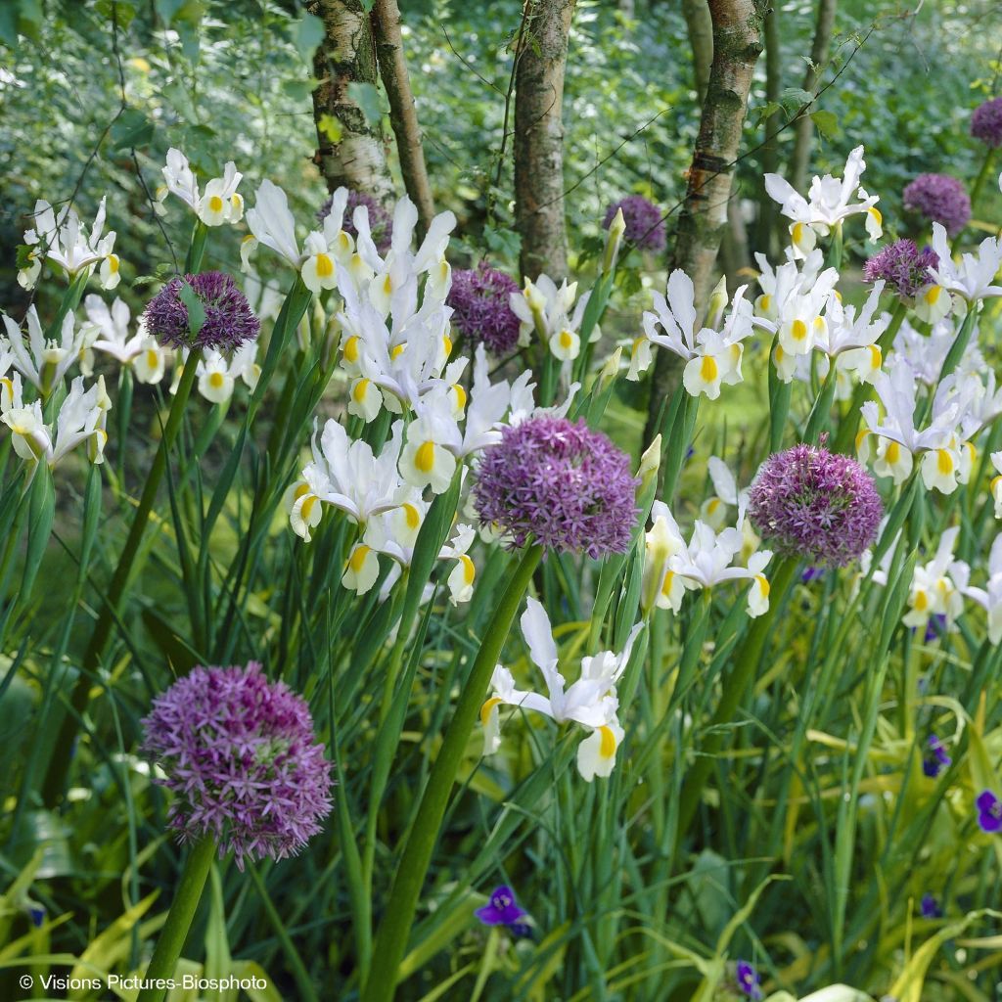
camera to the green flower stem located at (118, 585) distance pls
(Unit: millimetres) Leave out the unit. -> 1180
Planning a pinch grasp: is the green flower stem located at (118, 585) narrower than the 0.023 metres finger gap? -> Yes
